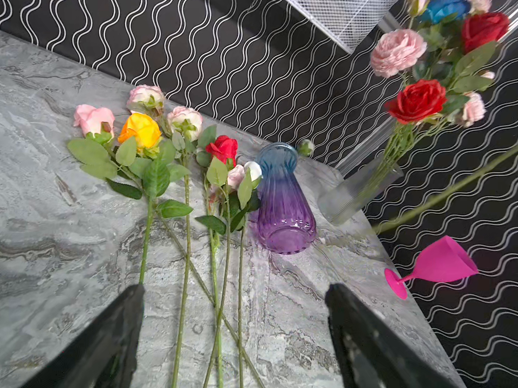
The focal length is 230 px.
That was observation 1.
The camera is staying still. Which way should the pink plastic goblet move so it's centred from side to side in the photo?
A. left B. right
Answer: A
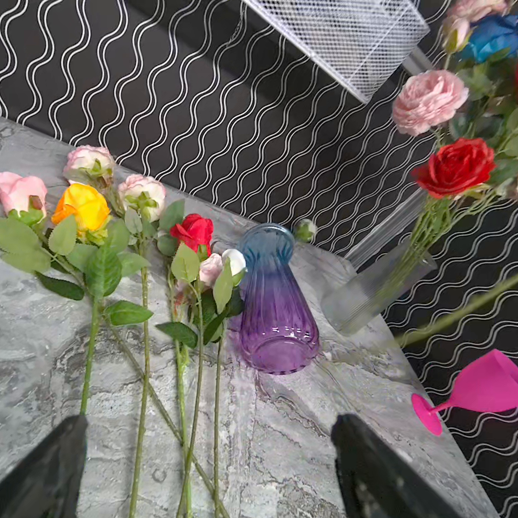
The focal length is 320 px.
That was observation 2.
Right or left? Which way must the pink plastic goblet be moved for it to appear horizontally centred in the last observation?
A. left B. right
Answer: A
